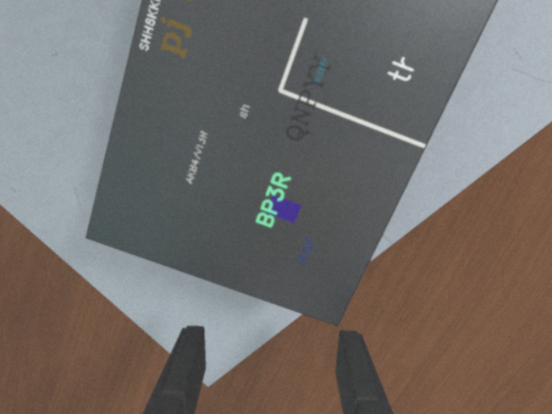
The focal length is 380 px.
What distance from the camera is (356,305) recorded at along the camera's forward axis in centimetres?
22.3

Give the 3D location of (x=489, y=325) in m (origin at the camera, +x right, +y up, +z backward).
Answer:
(0.125, -0.069, -0.224)

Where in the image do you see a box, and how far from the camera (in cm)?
(280, 125), 11.7 cm

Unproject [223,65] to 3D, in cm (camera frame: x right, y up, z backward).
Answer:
(-1.5, 4.2, -11.3)

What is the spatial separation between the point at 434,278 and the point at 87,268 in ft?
0.657

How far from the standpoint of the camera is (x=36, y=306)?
0.757 feet

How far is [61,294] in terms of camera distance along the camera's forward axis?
22.8 cm

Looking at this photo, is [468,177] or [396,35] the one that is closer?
[396,35]

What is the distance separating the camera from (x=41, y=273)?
0.224 m

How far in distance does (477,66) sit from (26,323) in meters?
0.292

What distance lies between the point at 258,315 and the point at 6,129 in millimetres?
172

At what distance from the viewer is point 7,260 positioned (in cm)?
22.2

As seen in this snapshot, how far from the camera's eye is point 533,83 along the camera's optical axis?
186 mm

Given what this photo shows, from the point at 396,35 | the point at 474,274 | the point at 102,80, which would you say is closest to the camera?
the point at 396,35

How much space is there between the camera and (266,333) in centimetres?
23.1

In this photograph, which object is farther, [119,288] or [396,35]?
[119,288]

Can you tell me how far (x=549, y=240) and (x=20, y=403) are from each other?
0.341 meters

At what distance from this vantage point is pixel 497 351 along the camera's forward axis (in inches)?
9.03
